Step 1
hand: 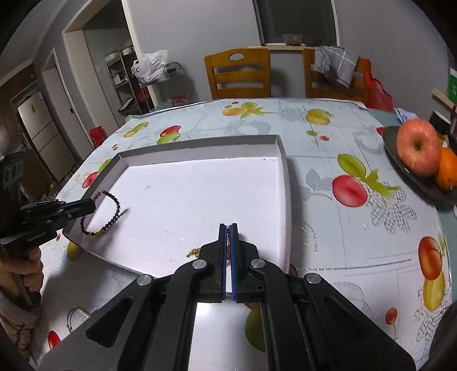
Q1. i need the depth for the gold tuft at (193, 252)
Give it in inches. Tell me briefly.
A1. Roughly 6.5 in from the viewpoint.

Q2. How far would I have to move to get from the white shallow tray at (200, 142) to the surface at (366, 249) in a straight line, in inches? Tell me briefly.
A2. Best guess: 9.9 in.

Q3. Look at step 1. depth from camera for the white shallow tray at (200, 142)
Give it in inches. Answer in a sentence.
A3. It's roughly 9.9 in from the lens.

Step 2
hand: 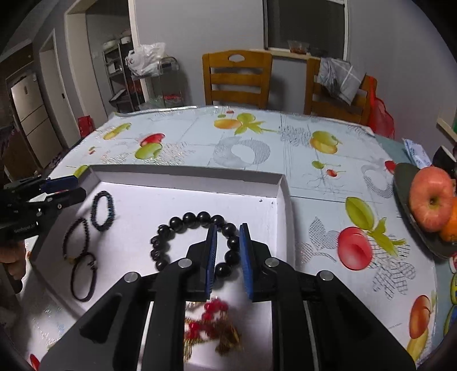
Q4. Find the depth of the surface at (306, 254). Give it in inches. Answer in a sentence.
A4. I'd say 5.9 in.

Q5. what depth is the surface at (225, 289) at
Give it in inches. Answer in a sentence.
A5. It's 5.2 in away.

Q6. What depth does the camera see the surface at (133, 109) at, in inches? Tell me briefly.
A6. Depth: 78.2 in.

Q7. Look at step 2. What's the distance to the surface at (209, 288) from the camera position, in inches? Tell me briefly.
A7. About 2.7 in from the camera.

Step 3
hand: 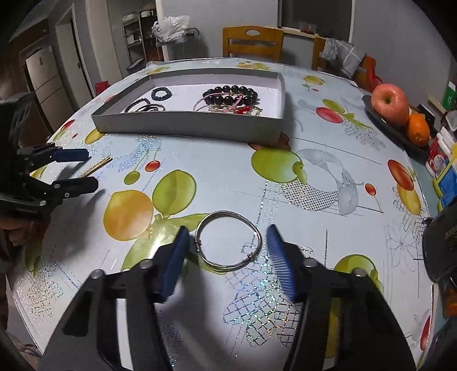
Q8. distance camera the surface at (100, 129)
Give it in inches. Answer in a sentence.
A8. That's 9.0 in.

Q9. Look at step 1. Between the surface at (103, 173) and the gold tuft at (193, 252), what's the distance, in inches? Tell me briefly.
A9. 9.1 in or so.

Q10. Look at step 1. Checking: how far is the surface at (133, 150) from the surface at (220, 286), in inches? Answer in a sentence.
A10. My estimate is 11.5 in.

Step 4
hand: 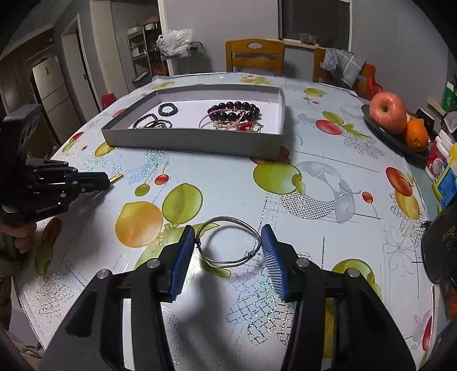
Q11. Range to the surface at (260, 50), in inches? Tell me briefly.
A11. 34.8 in or so.

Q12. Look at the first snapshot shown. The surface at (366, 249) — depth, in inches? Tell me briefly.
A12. About 5.0 in.

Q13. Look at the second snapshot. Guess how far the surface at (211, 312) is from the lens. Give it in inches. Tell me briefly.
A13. Close to 4.5 in.

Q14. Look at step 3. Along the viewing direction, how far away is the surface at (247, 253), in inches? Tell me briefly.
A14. Approximately 4.7 in.

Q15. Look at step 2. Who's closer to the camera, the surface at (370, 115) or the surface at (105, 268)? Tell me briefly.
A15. Should be the surface at (105, 268).

